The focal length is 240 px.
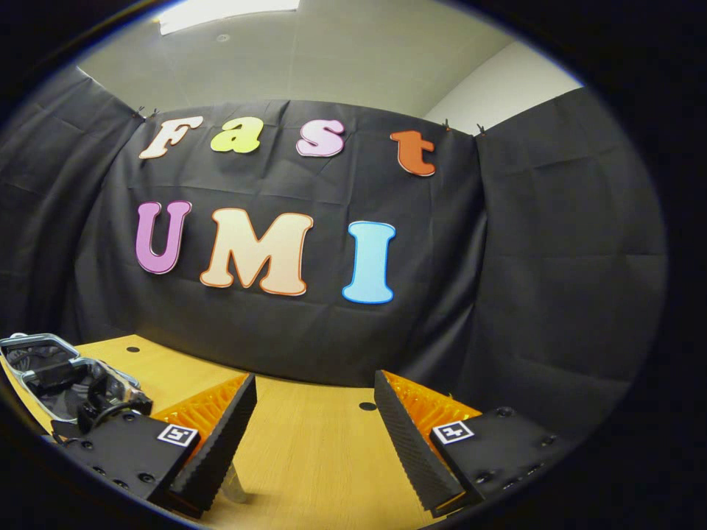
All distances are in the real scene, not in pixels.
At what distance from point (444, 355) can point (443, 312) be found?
0.627ft

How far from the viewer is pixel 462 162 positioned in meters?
0.89

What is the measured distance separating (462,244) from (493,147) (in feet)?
1.88

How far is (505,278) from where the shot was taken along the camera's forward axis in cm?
69.4

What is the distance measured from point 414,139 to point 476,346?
989mm

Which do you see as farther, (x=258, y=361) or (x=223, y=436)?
(x=258, y=361)

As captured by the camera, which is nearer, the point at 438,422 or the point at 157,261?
the point at 438,422

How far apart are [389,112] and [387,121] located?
8.9cm

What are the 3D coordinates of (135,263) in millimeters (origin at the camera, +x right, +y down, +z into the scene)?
(-863, -18, 638)

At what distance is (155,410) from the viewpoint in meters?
0.30

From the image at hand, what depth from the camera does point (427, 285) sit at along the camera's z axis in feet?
2.57

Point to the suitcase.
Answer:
(37,360)

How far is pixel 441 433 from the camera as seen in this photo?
67mm

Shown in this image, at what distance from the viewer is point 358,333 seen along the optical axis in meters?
0.74

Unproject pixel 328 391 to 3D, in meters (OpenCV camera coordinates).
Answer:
(-0.068, 0.482, 0.687)

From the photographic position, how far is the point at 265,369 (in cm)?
70.4

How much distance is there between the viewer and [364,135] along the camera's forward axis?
2.848 feet

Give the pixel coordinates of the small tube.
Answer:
(233, 482)

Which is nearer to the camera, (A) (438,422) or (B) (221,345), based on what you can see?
(A) (438,422)
